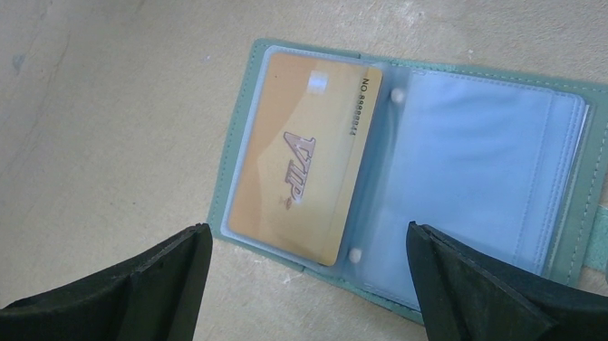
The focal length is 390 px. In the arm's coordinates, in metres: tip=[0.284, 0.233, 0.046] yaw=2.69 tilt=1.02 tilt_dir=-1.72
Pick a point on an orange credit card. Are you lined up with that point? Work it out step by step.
Orange credit card: pixel (289, 208)
Spot straight below the gripper: (330, 243)
Gap right in the picture ~ -0.018 m
Gap up in the picture ~ 0.016 m
Picture right, in the arm's axes = (cos(yaw), sin(yaw)) = (cos(2.69), sin(2.69)) = (-0.900, 0.436)
Picture up, in the arm's axes = (-sin(yaw), cos(yaw)) = (-0.436, -0.900)
Move = gap right * picture right + gap up * picture up = -0.018 * (-0.900, 0.436) + 0.016 * (-0.436, -0.900) = (0.009, -0.022) m
Goal = tip + move = (0.284, 0.233) + (0.009, -0.022) = (0.293, 0.211) m
Distance to move = sqrt(0.009**2 + (-0.022)**2) = 0.024 m
Lined up (within 0.02 m)? 0.024 >= 0.02, so no
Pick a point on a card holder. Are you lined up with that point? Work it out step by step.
Card holder: pixel (487, 152)
Spot straight below the gripper: (330, 243)
Gap right in the picture ~ 0.064 m
Gap up in the picture ~ 0.033 m
Picture right, in the arm's axes = (cos(yaw), sin(yaw)) = (cos(2.69), sin(2.69)) = (-0.900, 0.436)
Picture up, in the arm's axes = (-sin(yaw), cos(yaw)) = (-0.436, -0.900)
Move = gap right * picture right + gap up * picture up = 0.064 * (-0.900, 0.436) + 0.033 * (-0.436, -0.900) = (-0.072, -0.002) m
Goal = tip + move = (0.284, 0.233) + (-0.072, -0.002) = (0.212, 0.231) m
Distance to move = sqrt((-0.072)**2 + (-0.002)**2) = 0.072 m
Lined up (within 0.02 m)? 0.072 >= 0.02, so no
